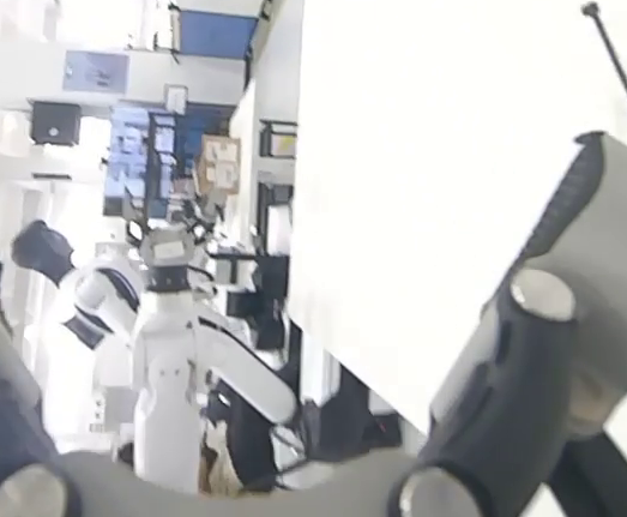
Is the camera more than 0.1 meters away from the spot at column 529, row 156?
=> Yes
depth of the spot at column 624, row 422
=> Approximately 25.6 centimeters
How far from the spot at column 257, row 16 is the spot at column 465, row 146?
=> Approximately 529.0 centimeters
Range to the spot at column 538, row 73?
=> Approximately 29.8 centimeters
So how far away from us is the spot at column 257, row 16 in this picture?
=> Approximately 505.3 centimeters
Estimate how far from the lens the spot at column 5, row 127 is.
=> Approximately 728.9 centimeters
